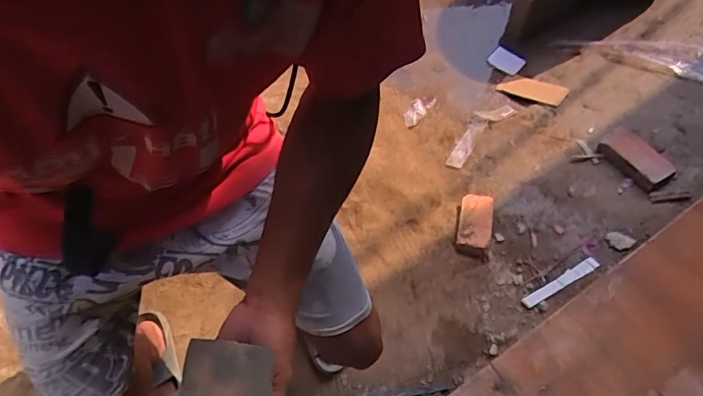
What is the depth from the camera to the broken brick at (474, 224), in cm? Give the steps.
Opposite edges: (479, 194), (472, 247)
Physical span parallel to the image plane ≈ 13.1 cm
Span in pixels = √((479 - 472)² + (247 - 194)²) = 53 px
Focal length ≈ 510 px
Depth = focal length × physical span / span in pixels = 510 × 13.1 / 53 = 126.1 cm
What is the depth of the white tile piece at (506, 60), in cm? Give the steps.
Opposite edges: (491, 53), (520, 70)
Physical span parallel to the image plane ≈ 11.0 cm
Span in pixels = √((520 - 491)² + (70 - 53)²) = 34 px
Depth = focal length × physical span / span in pixels = 510 × 11.0 / 34 = 165.0 cm
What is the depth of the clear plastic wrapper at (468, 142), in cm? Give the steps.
Opposite edges: (479, 121), (452, 168)
Physical span parallel to the image plane ≈ 15.6 cm
Span in pixels = √((479 - 452)² + (168 - 121)²) = 54 px
Depth = focal length × physical span / span in pixels = 510 × 15.6 / 54 = 147.3 cm
